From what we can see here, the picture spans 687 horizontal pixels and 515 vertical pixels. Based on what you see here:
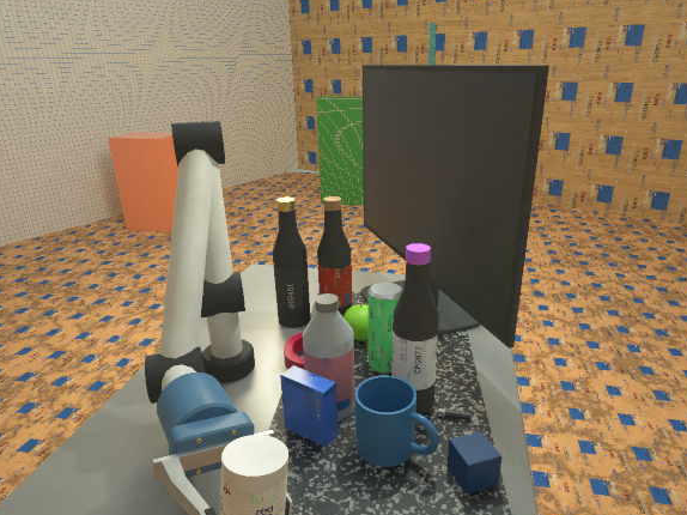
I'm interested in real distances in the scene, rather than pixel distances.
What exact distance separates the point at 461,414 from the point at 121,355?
1827mm

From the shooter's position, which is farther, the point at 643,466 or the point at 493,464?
the point at 643,466

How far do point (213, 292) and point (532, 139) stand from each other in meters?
0.46

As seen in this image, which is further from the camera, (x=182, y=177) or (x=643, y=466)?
(x=643, y=466)

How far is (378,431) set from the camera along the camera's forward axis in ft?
1.83

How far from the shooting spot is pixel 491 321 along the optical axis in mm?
690

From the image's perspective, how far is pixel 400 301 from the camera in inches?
24.53

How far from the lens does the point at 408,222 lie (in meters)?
0.92

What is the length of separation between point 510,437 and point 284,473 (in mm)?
353

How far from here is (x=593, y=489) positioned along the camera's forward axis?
135.9 cm

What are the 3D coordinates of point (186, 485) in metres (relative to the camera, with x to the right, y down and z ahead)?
(-0.137, 0.198, 0.426)

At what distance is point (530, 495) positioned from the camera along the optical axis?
53.0 centimetres

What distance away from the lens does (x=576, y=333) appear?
2.14 meters

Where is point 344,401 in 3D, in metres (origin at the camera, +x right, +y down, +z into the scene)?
(0.001, 0.192, 0.648)

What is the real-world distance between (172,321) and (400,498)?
34.6 centimetres

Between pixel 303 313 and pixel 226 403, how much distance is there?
1.230 ft

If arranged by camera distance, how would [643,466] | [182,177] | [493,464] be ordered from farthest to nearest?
[643,466], [182,177], [493,464]

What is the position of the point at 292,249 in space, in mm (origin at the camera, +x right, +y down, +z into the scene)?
(-87, -13, 837)

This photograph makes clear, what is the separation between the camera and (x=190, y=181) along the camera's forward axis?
669 mm

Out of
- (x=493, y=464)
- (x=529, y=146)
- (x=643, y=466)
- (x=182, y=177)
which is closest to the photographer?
(x=493, y=464)

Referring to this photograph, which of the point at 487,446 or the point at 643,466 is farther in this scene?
the point at 643,466

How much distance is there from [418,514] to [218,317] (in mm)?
378

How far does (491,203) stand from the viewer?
652 mm
